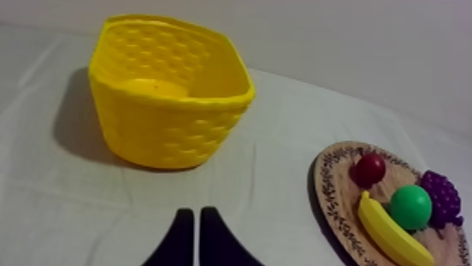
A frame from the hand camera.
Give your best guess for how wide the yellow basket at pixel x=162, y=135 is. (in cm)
About 17.3 cm.

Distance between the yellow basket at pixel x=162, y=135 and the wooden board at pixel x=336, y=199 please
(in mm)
About 258 mm.

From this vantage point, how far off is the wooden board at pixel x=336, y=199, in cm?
About 42.8 cm.

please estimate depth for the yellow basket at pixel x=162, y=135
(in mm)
About 356 mm.

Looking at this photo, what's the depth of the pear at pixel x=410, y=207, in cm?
About 38.2 cm.

